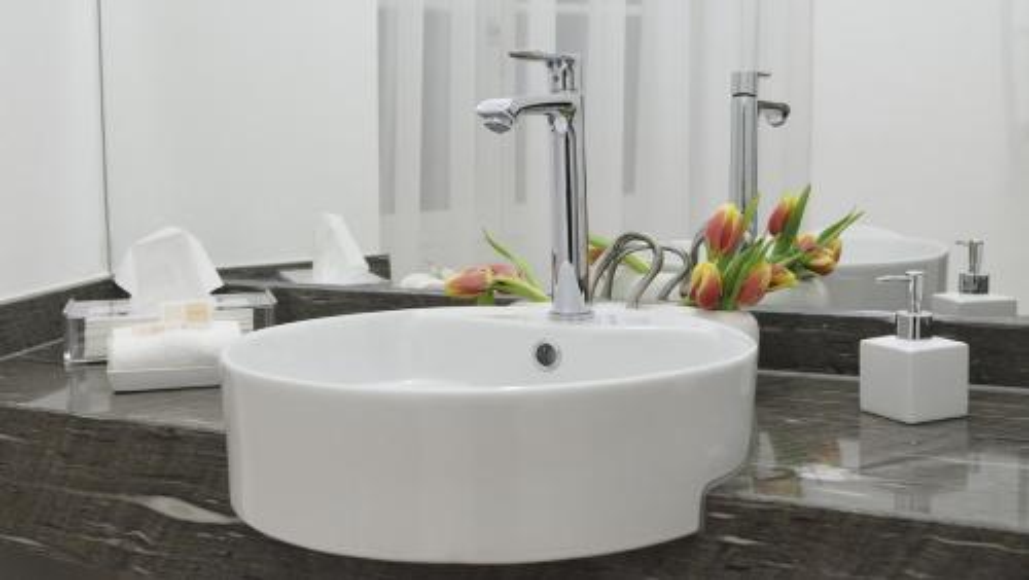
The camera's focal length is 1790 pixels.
[request] How wide is the soap dispenser pump at (914, 367) where the fingers would close on it? A rough figure will do.
[reply] Around 0.1 m.
[request] Could you tell me how far apart the white tissue box at (122, 315) and the bathroom sink at (486, 432) really are? A rough figure will do.
[reply] Around 0.7 m.
[request] Need to know how long the bathroom sink at (486, 432) is before moving on. A rough figure will do.
[reply] Around 0.4 m.
[request] What's farther from the viewpoint: the soap dispenser pump at (914, 367) or the white tissue box at (122, 315)?
[reply] The white tissue box.
